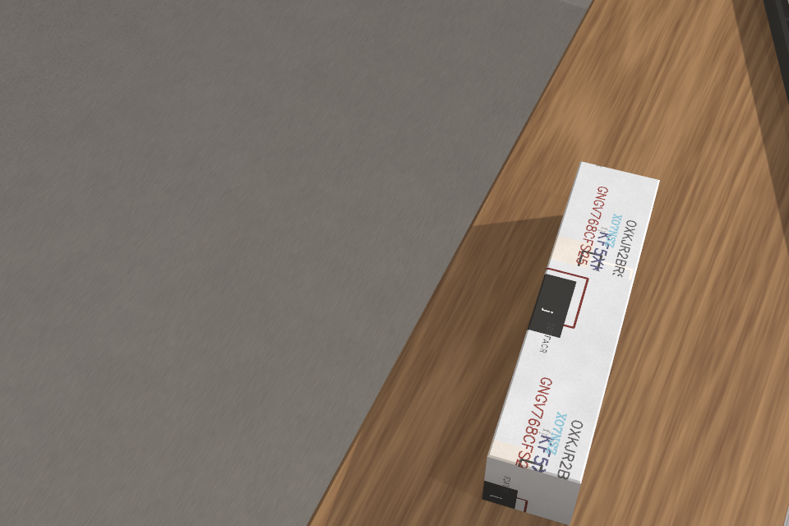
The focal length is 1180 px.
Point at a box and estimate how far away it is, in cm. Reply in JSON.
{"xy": [569, 345], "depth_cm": 52.9}
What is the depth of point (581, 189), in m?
0.583
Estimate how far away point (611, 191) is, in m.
0.582
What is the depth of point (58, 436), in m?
1.597
